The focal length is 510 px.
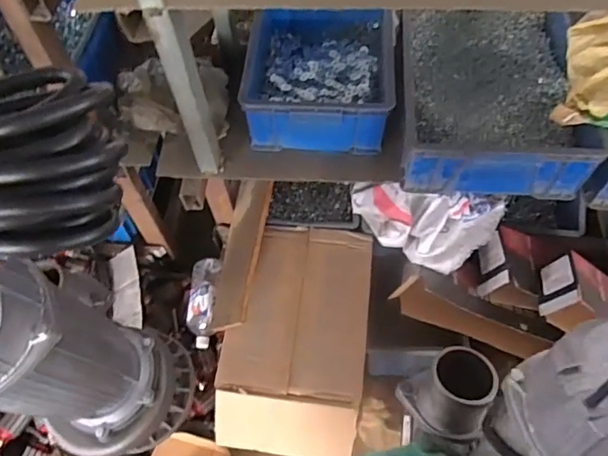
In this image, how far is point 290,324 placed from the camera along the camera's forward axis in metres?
1.180

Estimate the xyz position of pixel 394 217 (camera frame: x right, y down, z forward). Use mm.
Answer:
(204, -23, 1147)

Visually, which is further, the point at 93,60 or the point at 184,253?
the point at 184,253

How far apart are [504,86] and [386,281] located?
1.695 feet

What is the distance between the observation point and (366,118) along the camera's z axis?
0.986 m

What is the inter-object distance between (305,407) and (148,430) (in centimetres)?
53.1

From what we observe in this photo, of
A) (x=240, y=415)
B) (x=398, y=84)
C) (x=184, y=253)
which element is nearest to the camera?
(x=398, y=84)

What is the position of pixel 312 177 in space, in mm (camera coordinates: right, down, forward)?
(19, -117, 1168)

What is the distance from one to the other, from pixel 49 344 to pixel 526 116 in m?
0.929

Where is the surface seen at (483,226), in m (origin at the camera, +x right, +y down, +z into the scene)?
(0.446, -0.004, 1.271)

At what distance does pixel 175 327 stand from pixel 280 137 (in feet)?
1.998

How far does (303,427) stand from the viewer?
3.692 feet

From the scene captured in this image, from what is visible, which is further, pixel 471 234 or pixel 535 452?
pixel 471 234

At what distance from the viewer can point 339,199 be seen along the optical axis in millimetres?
1382

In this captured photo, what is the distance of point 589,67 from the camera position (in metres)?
0.936

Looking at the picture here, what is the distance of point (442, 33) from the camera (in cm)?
120.8

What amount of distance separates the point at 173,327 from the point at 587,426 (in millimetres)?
1196

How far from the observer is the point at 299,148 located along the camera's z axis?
1.095 metres

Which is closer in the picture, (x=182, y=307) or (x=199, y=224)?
(x=182, y=307)

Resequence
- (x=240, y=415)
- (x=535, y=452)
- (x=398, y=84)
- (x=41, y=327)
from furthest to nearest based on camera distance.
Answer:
(x=240, y=415) > (x=398, y=84) > (x=41, y=327) > (x=535, y=452)

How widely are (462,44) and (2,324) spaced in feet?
3.695

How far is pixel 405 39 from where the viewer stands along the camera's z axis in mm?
1066

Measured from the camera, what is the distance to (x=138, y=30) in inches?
30.48
